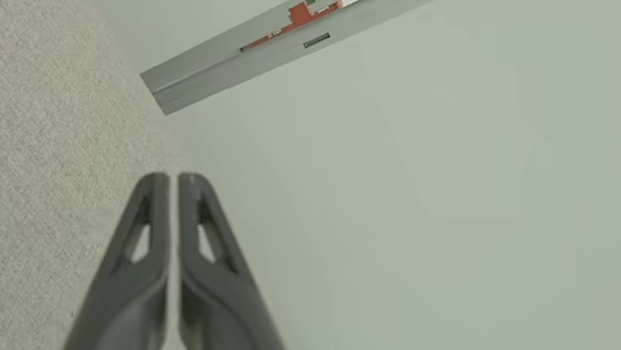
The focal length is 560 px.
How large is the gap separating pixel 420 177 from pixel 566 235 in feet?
0.810

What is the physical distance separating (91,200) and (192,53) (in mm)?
499

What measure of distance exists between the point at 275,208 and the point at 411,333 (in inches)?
14.26

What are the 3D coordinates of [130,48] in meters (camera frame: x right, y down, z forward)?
(-0.240, -0.174, 0.728)

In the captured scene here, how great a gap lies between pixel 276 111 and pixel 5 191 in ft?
1.976

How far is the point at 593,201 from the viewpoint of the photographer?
3.055ft

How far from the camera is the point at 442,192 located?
90.2 cm

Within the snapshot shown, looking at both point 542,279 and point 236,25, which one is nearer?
point 236,25

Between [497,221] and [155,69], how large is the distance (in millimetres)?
558

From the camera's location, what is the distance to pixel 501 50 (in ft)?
2.586

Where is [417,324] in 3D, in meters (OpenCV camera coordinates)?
(0.177, 0.258, 1.055)

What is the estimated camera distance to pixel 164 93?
2.528ft

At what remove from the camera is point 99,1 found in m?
0.688

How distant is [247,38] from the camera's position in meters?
0.742

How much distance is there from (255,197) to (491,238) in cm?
36.5

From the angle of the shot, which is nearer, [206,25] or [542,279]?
[206,25]

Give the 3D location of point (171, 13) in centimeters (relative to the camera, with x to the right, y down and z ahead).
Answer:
(-17.7, -21.3, 70.8)

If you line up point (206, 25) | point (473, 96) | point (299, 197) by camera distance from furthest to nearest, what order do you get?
point (299, 197)
point (473, 96)
point (206, 25)

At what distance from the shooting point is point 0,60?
0.243 m

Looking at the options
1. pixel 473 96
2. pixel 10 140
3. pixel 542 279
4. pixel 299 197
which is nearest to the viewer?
pixel 10 140

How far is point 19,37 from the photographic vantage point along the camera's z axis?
26.7 cm

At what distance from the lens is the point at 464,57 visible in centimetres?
78.9

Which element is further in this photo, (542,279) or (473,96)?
(542,279)
